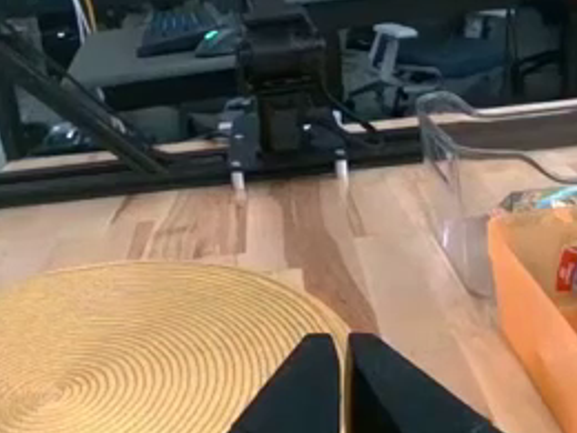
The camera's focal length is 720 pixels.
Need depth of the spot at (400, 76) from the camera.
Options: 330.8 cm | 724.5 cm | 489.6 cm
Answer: 330.8 cm
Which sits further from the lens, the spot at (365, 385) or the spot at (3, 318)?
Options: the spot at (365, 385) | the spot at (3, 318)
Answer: the spot at (3, 318)
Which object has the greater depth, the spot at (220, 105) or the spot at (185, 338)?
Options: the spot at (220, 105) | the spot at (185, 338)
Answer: the spot at (220, 105)
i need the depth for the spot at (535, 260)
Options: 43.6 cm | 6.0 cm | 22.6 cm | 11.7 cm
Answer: 43.6 cm
